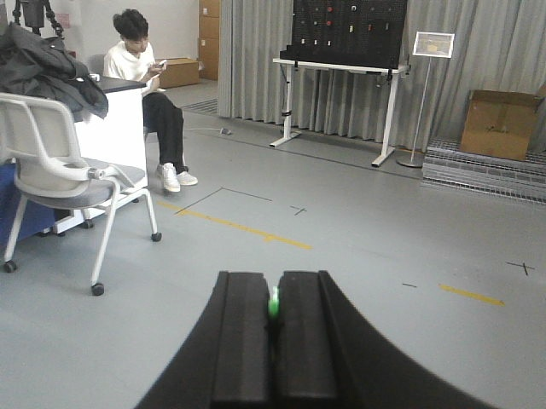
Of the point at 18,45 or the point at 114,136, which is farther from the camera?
the point at 114,136

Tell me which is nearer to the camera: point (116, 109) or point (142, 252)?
point (142, 252)

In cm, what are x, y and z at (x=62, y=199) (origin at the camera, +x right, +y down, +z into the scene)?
(-87.6, 3.6, 177.1)

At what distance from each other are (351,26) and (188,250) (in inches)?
91.68

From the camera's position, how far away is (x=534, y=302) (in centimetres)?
194.9

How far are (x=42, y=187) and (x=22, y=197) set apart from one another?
0.28 metres

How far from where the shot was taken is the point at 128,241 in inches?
89.05

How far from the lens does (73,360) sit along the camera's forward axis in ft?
4.88

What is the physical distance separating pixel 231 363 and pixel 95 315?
1.83 meters

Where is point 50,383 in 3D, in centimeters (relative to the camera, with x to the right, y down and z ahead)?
(-72.6, 63.0, 139.1)

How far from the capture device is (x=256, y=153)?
12.549ft

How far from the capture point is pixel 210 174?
10.771 feet

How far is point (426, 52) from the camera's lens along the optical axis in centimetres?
339.8

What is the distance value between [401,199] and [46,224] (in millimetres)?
2230

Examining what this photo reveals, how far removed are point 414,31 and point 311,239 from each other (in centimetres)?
245.7

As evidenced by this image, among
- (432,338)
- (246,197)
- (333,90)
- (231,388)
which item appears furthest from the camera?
(333,90)

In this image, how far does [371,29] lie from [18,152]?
8.912ft

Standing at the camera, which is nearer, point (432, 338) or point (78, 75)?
point (432, 338)

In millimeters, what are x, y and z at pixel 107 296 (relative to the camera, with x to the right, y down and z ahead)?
(-712, 453, 1824)

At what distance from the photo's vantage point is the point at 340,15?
3.45 m

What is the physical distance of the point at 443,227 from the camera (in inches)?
103.24

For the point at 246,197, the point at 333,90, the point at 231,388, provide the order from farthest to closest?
the point at 333,90
the point at 246,197
the point at 231,388

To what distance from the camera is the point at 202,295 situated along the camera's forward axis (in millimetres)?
1863
